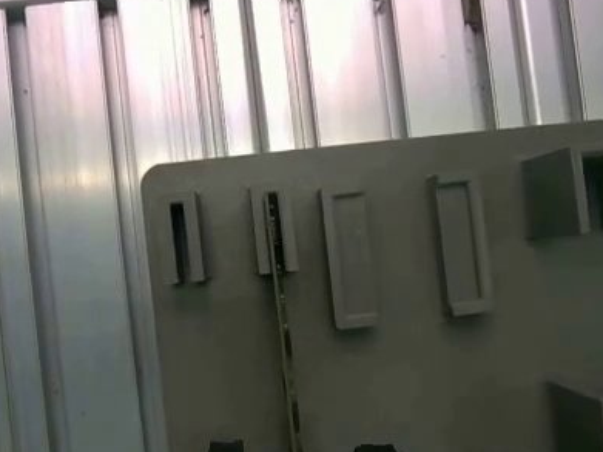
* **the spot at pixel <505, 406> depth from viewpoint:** 26 cm
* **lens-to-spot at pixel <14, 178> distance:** 25 cm
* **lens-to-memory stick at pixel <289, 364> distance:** 25 cm
